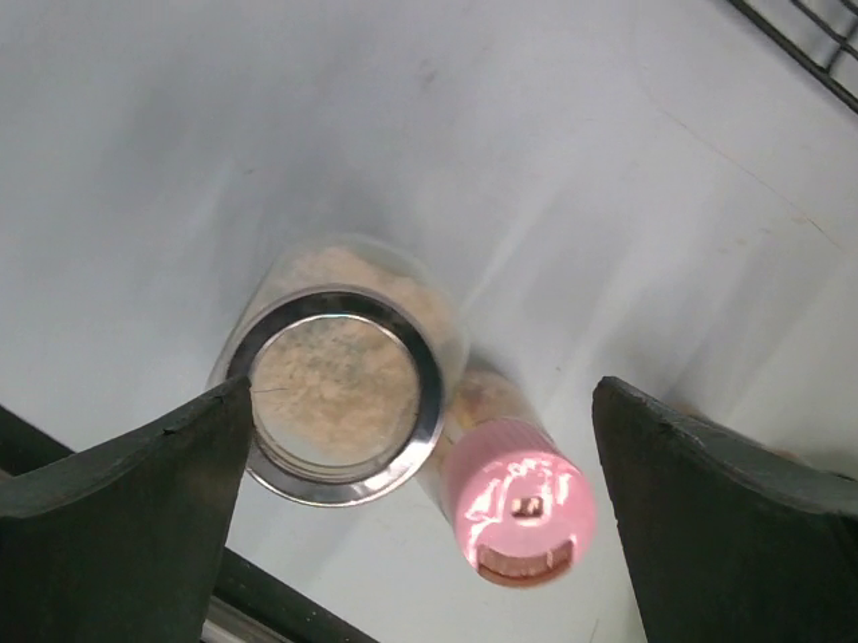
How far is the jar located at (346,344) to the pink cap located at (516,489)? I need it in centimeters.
Approximately 6.9cm.
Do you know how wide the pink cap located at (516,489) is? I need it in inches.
Close to 2.1in.
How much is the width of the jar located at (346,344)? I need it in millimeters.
Probably around 69mm.
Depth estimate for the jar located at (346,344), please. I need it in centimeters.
Somewhere near 17.3cm.
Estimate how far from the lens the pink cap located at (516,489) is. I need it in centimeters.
Its depth is about 17.9cm.
